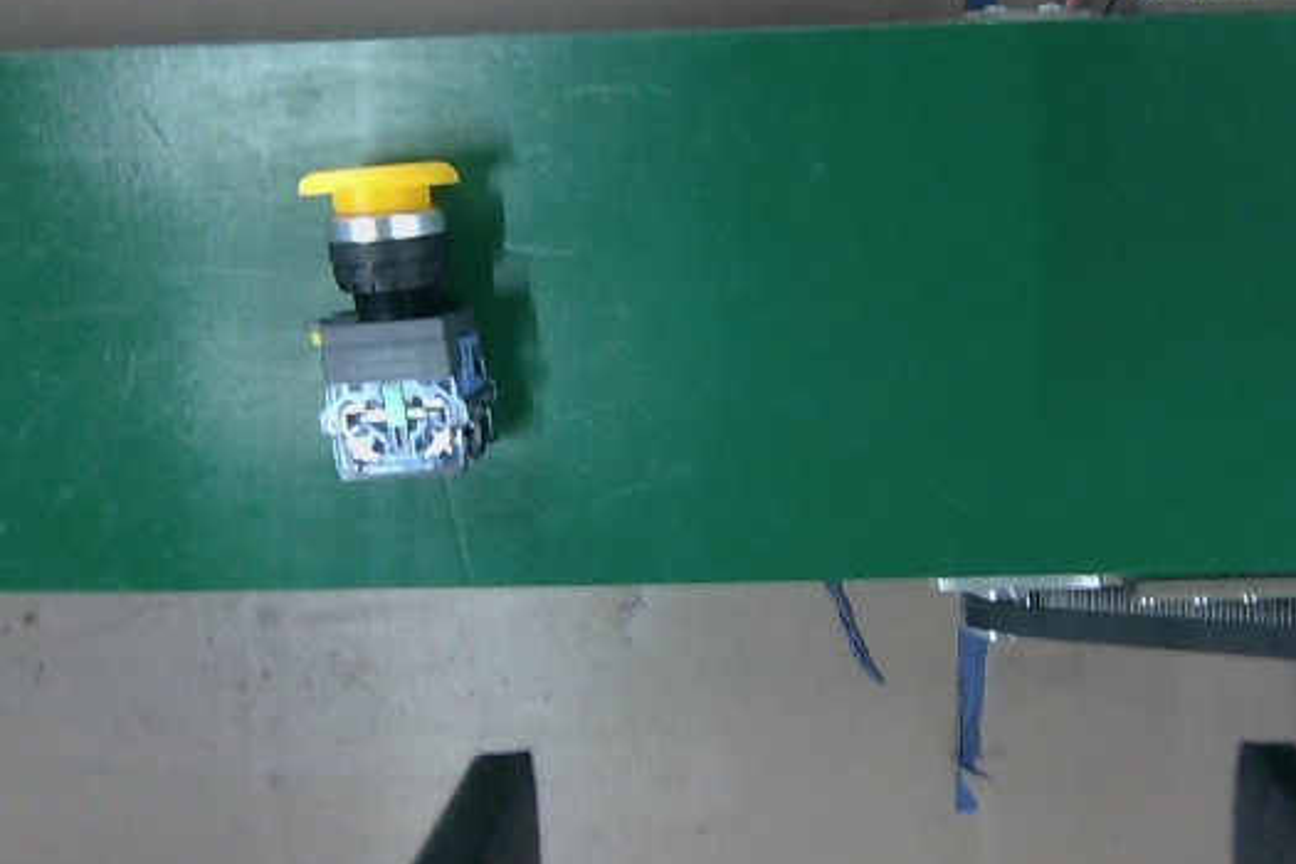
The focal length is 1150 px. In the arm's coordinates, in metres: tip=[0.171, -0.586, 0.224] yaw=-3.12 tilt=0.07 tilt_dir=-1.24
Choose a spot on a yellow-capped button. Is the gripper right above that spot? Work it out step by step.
Yellow-capped button: at (386, 188)
Where the gripper would land: (853, 543)
Error right in the picture ≈ -0.119 m
Error up in the picture ≈ 0.100 m
Picture right, in the arm's axes = (cos(yaw), sin(yaw)) = (cos(-3.12), sin(-3.12)) = (-1.000, -0.022)
Picture up, in the arm's axes = (-sin(yaw), cos(yaw)) = (0.022, -1.000)
Move = error right * picture right + error up * picture up = -0.119 * (-1.000, -0.022) + 0.100 * (0.022, -1.000) = (0.121, -0.097) m
New position = tip + move = (0.171, -0.586) + (0.121, -0.097) = (0.292, -0.683) m
Length of the move = sqrt(0.121^2 + (-0.097)^2) = 0.155 m
Lined up (within 0.02 m)? 0.155 >= 0.02, so no
